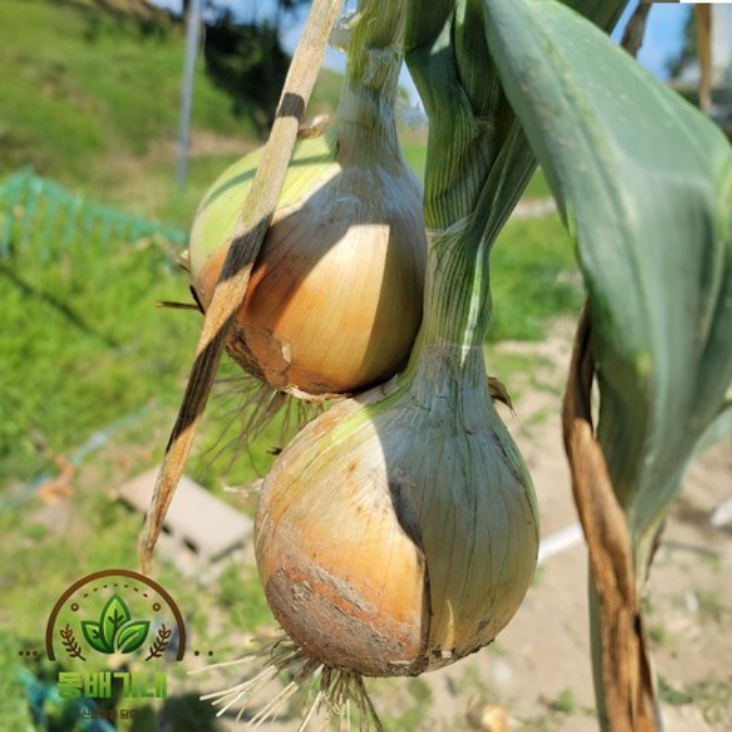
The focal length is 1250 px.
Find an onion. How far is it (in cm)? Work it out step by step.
Pixel: (399, 519)
Edge pixels: (348, 668), (456, 255)
Size in the image = √((456 − 348)² + (668 − 255)²) = 427 px
Actual size ≈ 14.0 cm
Distance = focal length × actual size ÷ size in the image = 1250 × 14.0 ÷ 427 = 41.0 cm
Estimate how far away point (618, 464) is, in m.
0.335
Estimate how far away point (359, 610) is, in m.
0.408
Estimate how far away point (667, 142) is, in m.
0.329
